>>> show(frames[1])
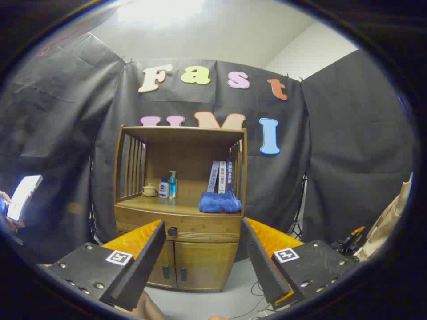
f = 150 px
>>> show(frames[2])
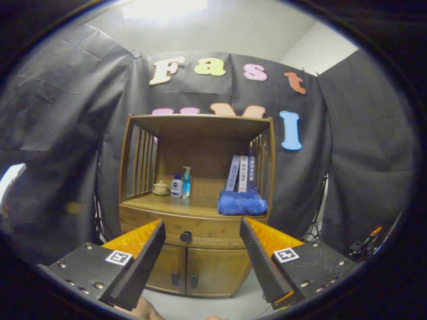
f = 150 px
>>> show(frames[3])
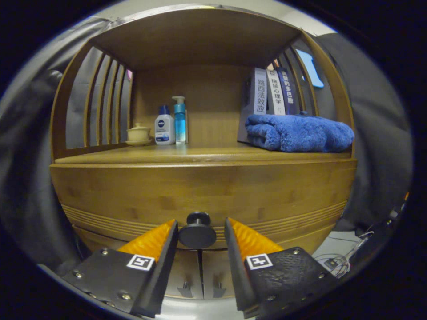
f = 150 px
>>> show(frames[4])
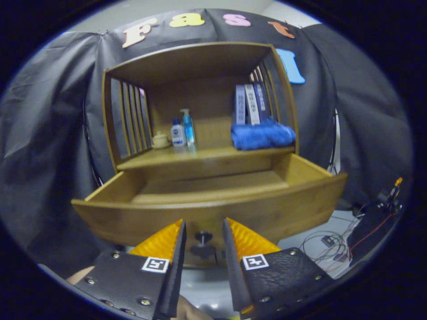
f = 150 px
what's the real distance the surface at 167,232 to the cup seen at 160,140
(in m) 0.568 m
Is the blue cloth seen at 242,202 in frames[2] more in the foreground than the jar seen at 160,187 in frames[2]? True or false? True
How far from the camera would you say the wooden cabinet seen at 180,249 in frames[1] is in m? 0.487 m
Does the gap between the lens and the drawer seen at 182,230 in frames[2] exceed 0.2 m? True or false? True
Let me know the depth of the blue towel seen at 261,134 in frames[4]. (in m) 0.356 m
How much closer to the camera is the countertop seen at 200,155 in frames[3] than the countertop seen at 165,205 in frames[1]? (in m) 0.465 m
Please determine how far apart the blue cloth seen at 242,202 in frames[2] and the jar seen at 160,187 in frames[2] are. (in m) 0.448 m
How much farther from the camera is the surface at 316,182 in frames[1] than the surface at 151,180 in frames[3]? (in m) 0.807 m
